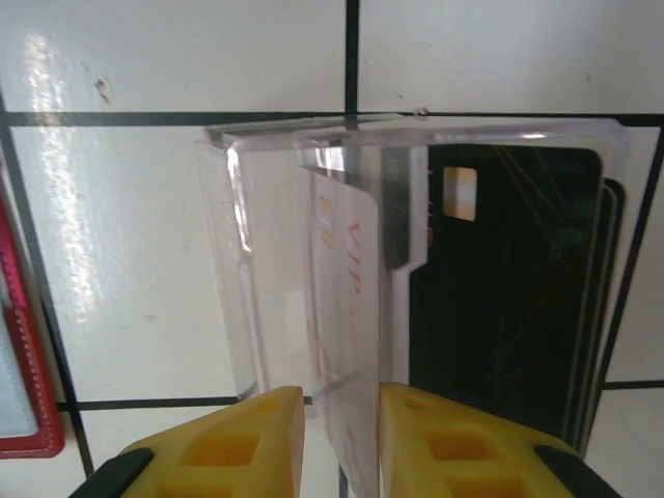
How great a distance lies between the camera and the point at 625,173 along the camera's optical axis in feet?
0.43

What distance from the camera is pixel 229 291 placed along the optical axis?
0.14 m

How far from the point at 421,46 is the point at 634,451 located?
186 mm

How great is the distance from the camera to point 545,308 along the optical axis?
3.04 inches

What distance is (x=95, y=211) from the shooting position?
0.412 ft

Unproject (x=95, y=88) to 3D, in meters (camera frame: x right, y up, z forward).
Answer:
(-0.066, 0.046, 0.114)

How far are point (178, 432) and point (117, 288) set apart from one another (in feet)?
0.27

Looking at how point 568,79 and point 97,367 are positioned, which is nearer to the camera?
point 568,79

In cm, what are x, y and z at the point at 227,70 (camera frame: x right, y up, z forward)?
(-2.9, 5.2, 11.5)

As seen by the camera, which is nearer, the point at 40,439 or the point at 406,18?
the point at 406,18

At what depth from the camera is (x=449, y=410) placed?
2.94 inches

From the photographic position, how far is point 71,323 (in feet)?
0.45

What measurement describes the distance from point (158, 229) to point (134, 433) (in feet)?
0.27

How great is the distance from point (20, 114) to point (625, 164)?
0.604 ft

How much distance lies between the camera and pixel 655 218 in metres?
0.14

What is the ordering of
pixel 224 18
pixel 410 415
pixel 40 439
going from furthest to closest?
pixel 40 439 > pixel 224 18 > pixel 410 415

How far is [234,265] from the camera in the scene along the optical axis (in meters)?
0.13
